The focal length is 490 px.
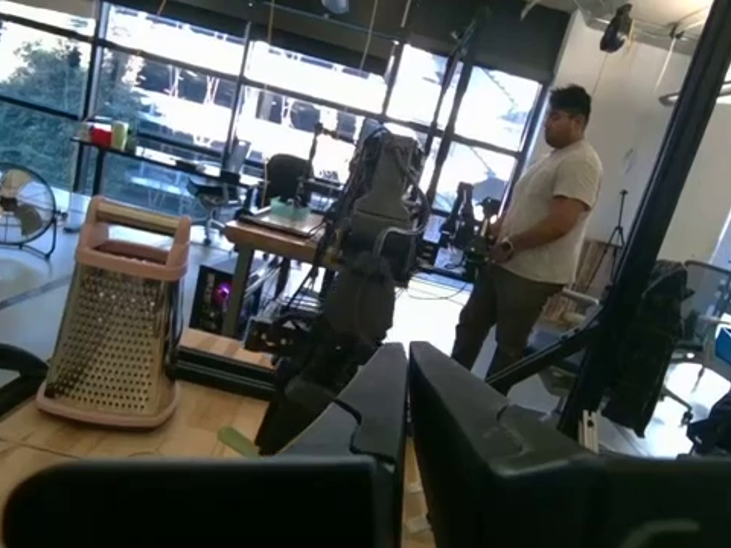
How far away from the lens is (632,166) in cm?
427.1

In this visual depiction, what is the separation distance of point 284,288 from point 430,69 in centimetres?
239.0

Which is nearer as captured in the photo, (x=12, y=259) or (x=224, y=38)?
(x=12, y=259)

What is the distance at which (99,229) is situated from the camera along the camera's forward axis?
0.554 meters

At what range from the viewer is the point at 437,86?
165.77 inches

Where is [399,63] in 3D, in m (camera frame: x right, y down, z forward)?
(0.289, -1.782, 4.177)

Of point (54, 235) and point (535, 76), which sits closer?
point (54, 235)

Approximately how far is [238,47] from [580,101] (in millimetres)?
3053

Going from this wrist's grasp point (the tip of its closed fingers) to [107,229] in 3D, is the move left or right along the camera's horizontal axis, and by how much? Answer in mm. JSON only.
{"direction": "left", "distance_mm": 305}

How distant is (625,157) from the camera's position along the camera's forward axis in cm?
424.7

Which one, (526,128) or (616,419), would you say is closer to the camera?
(616,419)

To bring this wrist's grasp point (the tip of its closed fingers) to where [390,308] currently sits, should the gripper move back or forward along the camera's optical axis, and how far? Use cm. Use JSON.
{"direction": "forward", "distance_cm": 32.4}

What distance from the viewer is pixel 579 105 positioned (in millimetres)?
2164

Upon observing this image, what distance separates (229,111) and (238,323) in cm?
269.1

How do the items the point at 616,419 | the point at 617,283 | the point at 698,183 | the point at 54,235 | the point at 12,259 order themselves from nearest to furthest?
the point at 617,283, the point at 616,419, the point at 12,259, the point at 54,235, the point at 698,183

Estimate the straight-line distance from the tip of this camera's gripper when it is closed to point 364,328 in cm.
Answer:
31.3

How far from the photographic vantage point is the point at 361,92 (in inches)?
166.87

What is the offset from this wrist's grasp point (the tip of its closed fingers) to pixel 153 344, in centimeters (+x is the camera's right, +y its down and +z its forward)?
(-25.9, 6.3, 46.6)

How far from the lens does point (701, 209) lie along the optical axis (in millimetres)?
4024

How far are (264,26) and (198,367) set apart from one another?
4087 millimetres

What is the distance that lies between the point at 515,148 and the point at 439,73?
3.010 ft

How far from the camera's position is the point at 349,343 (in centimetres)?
41.9

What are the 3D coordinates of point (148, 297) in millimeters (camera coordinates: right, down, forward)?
(-247, 27, 559)

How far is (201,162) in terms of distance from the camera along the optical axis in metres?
4.227

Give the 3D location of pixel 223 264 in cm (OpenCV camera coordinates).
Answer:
(-78.8, -5.4, 272.9)

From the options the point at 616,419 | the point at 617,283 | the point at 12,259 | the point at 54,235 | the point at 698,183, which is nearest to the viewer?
the point at 617,283

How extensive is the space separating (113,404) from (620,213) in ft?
15.357
